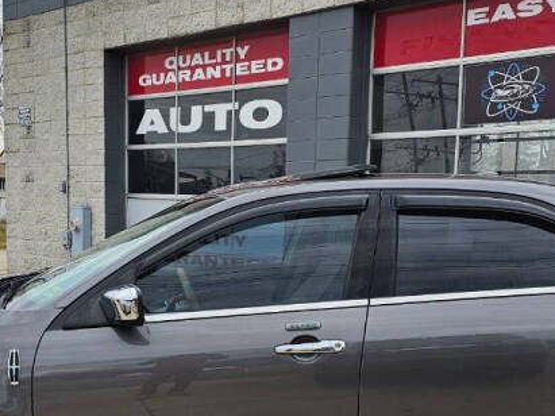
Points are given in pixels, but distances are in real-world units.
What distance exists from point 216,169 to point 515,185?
330 inches

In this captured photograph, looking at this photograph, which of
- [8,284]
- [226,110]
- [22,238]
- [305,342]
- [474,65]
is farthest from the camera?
[22,238]

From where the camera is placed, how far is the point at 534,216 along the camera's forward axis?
3.42m

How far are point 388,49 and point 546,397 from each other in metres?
7.21

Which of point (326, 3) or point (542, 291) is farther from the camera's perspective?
point (326, 3)

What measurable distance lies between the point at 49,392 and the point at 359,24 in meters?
7.73

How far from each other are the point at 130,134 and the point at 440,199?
32.5ft

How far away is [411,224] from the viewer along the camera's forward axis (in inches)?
131

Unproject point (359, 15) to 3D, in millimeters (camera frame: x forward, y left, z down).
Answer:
(9877, -963, -2242)

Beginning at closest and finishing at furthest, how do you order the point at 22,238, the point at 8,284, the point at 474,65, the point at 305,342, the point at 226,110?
the point at 305,342 → the point at 8,284 → the point at 474,65 → the point at 226,110 → the point at 22,238

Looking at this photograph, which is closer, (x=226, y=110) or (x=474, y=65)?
(x=474, y=65)

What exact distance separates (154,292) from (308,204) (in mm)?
735

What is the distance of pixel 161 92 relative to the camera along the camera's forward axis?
1230cm

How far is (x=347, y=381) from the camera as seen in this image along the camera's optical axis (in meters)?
3.04

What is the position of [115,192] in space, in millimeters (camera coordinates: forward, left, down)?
(12668, 2560, -229)

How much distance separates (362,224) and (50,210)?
10701 mm

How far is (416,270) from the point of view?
128 inches

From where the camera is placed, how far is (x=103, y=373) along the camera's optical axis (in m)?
2.92

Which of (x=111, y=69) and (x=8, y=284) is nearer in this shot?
(x=8, y=284)

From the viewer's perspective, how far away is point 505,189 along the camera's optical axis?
3.47 meters

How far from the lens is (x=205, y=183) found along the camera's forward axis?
38.6 ft

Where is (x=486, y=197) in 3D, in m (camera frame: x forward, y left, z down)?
(3.44, -0.88, -0.04)

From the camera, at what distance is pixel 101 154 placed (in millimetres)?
12586
